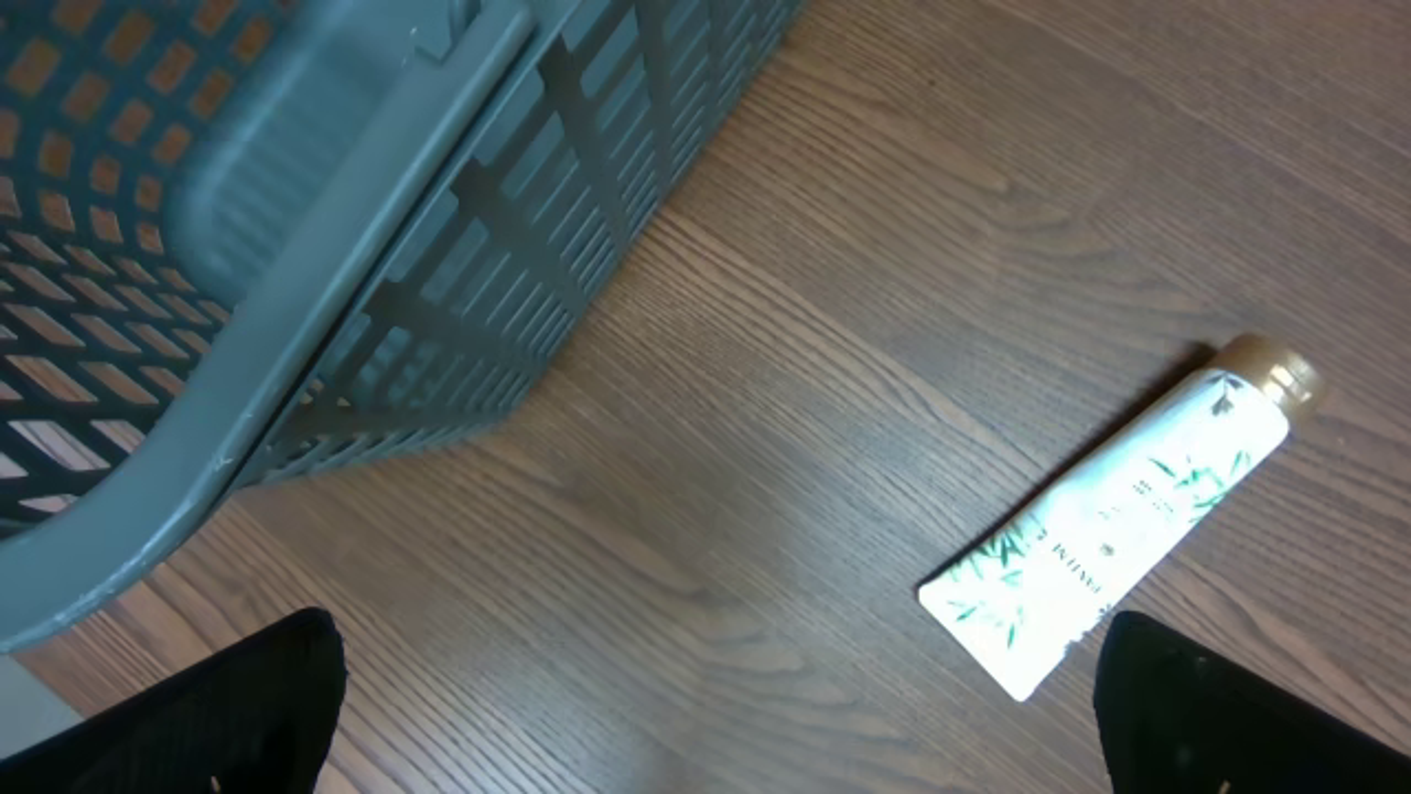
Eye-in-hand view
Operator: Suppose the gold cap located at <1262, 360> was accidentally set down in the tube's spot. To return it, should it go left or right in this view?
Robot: Right.
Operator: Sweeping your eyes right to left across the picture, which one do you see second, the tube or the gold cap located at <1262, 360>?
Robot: The tube.
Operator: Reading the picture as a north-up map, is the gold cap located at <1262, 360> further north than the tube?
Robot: Yes.
